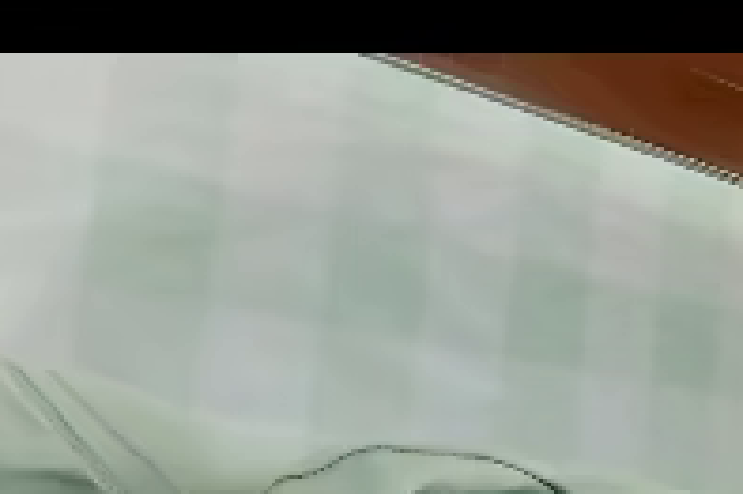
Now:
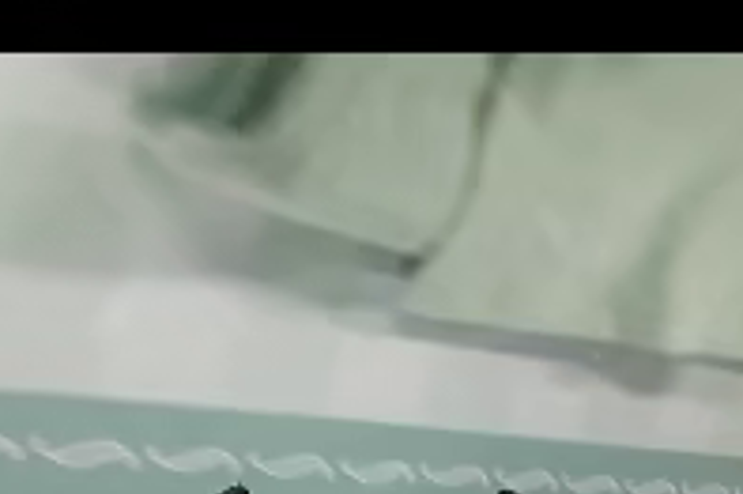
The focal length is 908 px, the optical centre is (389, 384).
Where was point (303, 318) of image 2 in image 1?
out of view
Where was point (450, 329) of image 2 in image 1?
out of view
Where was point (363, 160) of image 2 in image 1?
out of view
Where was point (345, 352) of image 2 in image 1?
out of view
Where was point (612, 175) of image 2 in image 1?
out of view
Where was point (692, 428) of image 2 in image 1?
out of view
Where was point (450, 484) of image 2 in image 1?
out of view
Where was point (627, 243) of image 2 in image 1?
out of view
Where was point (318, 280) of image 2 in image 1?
out of view
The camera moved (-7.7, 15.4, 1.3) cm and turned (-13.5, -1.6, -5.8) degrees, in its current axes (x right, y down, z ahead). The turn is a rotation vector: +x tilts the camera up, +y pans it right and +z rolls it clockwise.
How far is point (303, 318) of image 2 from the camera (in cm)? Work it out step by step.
In image 1: out of view, so can't triangulate
Depth by eye ~ 30.5 cm
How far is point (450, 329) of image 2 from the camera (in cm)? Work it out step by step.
In image 1: out of view, so can't triangulate
Depth by eye ~ 33.2 cm
